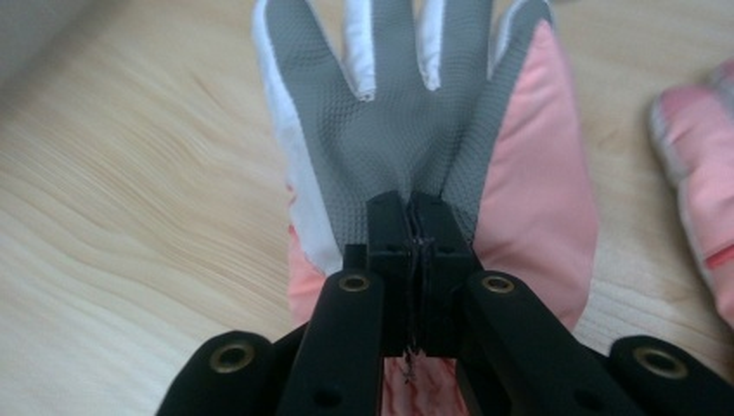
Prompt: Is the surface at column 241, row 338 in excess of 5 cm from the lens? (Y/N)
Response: Y

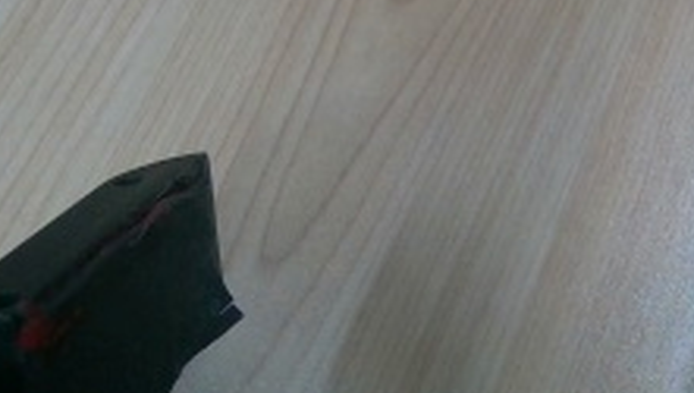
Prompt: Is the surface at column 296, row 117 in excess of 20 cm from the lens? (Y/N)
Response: N

